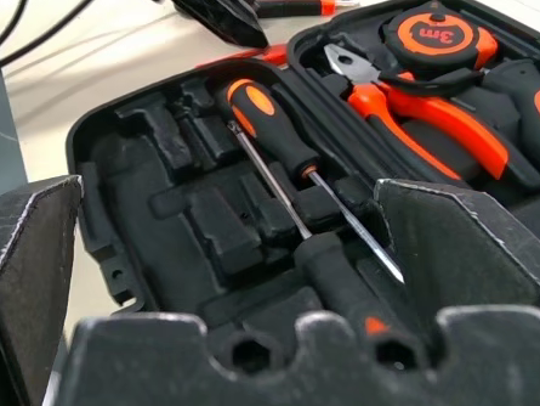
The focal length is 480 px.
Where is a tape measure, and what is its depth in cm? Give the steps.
Location: (431, 40)
Edges: (395, 18), (478, 68)
Span in the image = sqrt((478 - 395)^2 + (68 - 18)^2) = 97 px
Actual span ≈ 6.2 cm
Distance = focal length * actual span / span in the image = 480 * 6.2 / 97 = 30.7 cm
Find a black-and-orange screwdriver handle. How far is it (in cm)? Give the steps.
Location: (259, 113)
Edges: (257, 140), (287, 116)
Span in the image = sqrt((287 - 257)^2 + (140 - 116)^2) = 38 px
Actual span ≈ 2.2 cm
Distance = focal length * actual span / span in the image = 480 * 2.2 / 38 = 27.8 cm
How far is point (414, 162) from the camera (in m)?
0.234
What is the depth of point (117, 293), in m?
0.210
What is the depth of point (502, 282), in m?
0.064
